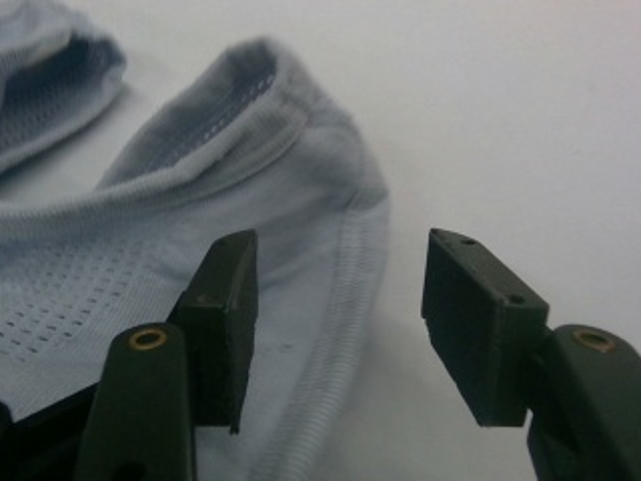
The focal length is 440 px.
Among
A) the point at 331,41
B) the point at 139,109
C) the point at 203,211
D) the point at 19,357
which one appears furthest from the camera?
the point at 331,41

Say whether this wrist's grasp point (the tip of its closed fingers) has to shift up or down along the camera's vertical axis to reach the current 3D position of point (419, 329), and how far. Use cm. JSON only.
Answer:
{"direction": "down", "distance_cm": 2.0}

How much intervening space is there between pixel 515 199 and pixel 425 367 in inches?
2.72

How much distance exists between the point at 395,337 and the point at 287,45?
13.1cm

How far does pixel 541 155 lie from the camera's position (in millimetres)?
163

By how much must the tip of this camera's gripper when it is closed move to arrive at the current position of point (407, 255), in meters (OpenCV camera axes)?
(0.022, -0.002, 0.019)

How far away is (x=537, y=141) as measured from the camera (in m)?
0.166

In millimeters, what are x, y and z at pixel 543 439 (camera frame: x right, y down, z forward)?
(34, 31, 68)

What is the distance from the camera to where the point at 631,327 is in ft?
0.442

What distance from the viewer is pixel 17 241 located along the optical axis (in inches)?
4.86

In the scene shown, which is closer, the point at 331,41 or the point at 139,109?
the point at 139,109

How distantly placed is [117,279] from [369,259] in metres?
0.074

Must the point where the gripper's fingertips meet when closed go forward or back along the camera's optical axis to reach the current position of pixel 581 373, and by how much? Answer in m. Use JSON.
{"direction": "back", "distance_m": 0.050}

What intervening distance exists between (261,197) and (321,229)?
0.022 meters

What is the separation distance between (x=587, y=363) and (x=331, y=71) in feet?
0.484

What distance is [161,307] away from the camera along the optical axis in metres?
0.122

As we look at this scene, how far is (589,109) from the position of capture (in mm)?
175

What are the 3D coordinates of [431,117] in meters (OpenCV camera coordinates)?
(0.043, -0.048, 0.170)

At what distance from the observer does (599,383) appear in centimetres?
6.0

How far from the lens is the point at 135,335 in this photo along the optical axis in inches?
2.61

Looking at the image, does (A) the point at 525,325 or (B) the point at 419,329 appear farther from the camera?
(B) the point at 419,329

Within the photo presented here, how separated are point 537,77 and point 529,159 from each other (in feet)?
0.145

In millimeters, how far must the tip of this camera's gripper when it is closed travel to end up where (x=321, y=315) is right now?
14

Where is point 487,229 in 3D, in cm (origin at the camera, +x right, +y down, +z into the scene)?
(5.6, -0.4, 14.8)

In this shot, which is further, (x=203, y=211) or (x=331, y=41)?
(x=331, y=41)

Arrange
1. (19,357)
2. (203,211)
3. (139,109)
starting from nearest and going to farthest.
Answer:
(19,357) → (203,211) → (139,109)

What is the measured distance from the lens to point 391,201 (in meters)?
0.147
